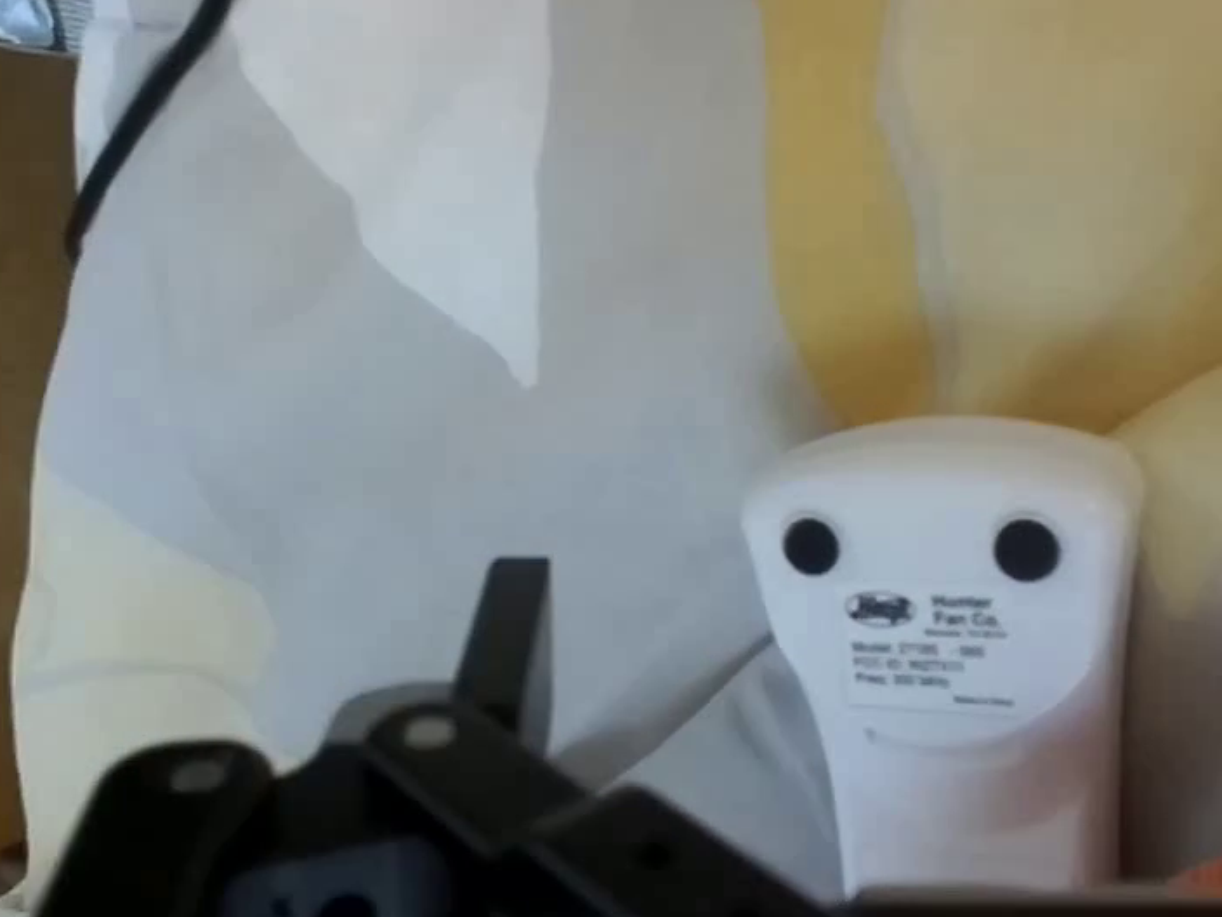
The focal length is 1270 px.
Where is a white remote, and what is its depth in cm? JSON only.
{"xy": [938, 530], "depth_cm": 19.8}
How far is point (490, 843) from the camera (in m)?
0.10
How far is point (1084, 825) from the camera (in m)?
0.21
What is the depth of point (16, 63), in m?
1.14
